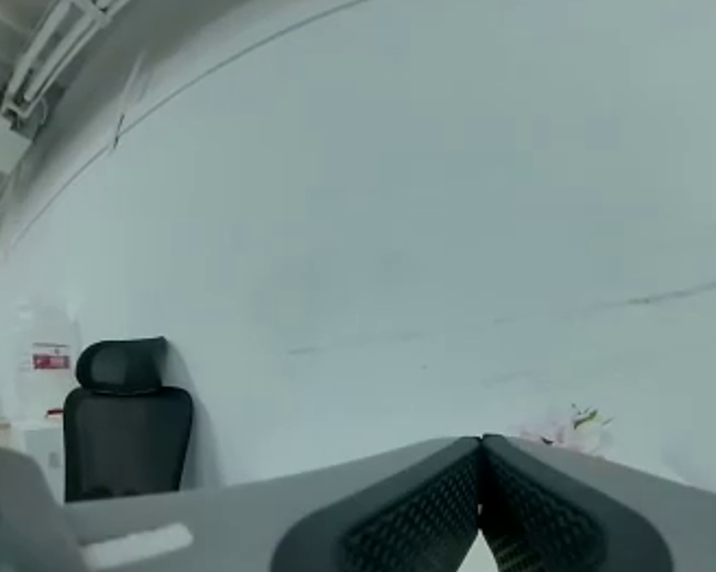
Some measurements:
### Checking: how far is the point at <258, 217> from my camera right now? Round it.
It's 90 centimetres away.

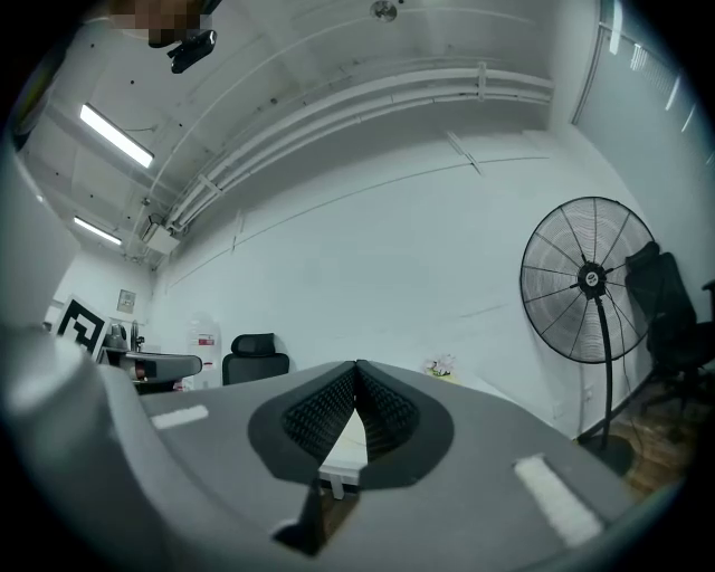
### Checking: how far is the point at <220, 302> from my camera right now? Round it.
It's 143 centimetres away.

